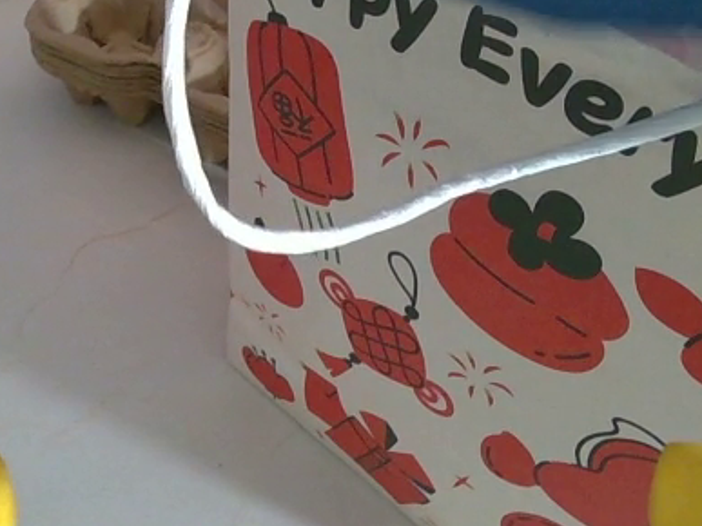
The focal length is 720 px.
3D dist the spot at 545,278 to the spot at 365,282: 69 mm
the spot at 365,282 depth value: 240 mm
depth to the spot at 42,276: 391 mm
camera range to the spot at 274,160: 236 mm
